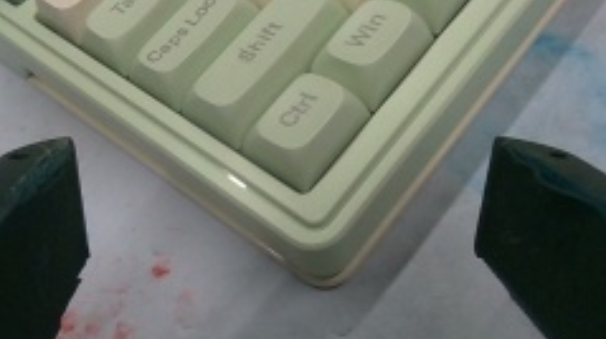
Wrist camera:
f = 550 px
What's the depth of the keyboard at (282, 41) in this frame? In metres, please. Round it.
Somewhere near 0.12 m.

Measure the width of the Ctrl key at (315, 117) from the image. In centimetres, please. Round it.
Somewhere near 2 cm.

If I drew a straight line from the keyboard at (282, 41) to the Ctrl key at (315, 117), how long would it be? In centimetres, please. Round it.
My estimate is 2 cm.

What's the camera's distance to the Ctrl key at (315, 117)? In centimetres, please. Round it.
11 cm.

